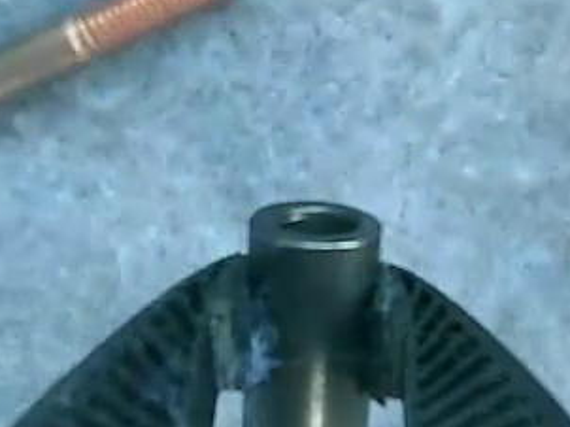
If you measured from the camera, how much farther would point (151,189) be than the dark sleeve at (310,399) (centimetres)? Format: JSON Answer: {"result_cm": 3.9}
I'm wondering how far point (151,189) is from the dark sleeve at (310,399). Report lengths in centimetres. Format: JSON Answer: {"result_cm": 5.6}
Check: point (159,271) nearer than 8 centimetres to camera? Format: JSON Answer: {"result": false}
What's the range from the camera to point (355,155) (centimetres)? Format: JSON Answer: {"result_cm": 15.1}
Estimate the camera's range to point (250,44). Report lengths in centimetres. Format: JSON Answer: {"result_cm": 14.8}
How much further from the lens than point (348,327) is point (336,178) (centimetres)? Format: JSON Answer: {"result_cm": 3.7}
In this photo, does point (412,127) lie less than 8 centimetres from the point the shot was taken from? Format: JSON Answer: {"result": false}
